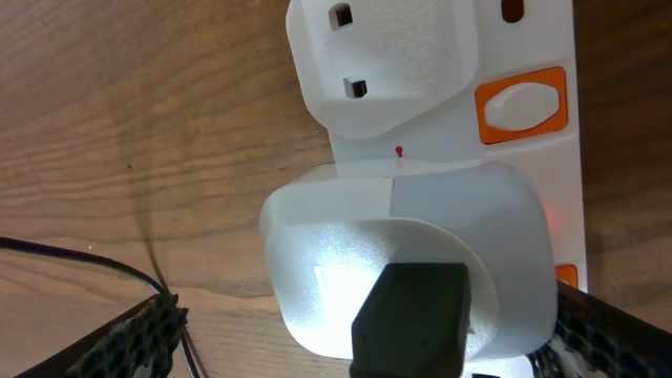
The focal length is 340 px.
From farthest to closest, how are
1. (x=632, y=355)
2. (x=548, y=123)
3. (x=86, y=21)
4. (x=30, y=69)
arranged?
(x=30, y=69), (x=86, y=21), (x=548, y=123), (x=632, y=355)

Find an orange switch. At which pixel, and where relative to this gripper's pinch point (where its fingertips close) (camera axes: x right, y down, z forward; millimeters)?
(522, 105), offset (47, -55, -11)

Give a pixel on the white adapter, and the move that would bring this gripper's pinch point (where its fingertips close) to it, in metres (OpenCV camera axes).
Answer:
(404, 252), offset (0.015, -0.021, -0.025)

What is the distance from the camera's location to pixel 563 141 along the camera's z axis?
0.085 metres

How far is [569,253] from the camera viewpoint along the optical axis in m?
0.095

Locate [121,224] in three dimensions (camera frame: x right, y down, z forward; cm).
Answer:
(-12.5, 2.2, 20.0)

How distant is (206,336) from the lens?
8.06 inches

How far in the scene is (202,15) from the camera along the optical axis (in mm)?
134

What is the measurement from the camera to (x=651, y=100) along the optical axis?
0.301 ft

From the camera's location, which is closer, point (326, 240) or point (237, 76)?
point (326, 240)

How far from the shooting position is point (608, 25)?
9.0 centimetres

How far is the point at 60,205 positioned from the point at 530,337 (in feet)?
0.863

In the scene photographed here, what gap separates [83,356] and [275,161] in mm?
94

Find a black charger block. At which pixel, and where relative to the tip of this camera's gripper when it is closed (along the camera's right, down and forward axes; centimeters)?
[408,321], offset (1.2, -1.3, -4.0)

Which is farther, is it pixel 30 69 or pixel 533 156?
pixel 30 69

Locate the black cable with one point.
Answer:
[72, 257]

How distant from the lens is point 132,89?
0.161 m

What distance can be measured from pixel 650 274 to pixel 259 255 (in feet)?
0.483

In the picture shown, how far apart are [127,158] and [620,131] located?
0.207 m

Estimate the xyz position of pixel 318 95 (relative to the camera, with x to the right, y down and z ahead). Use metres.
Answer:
(-0.004, -0.026, 0.097)

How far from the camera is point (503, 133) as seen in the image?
0.283 feet
